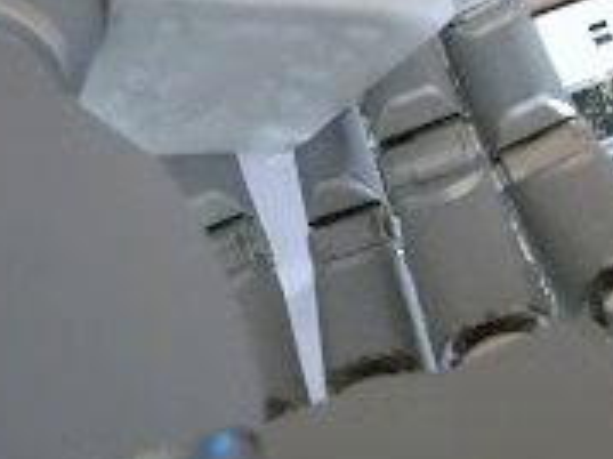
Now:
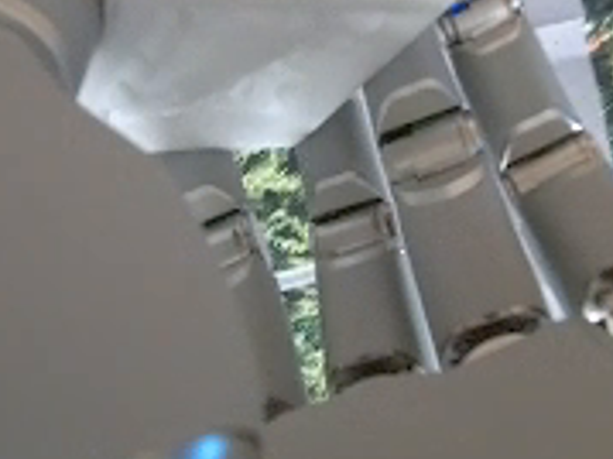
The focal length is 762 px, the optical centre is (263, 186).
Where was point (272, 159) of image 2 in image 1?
out of view
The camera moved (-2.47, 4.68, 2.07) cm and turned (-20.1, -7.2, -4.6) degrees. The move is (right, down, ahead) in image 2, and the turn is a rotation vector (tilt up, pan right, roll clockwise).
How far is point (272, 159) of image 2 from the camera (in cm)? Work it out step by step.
In image 1: out of view, so can't triangulate
Depth by eye ≈ 48.9 cm
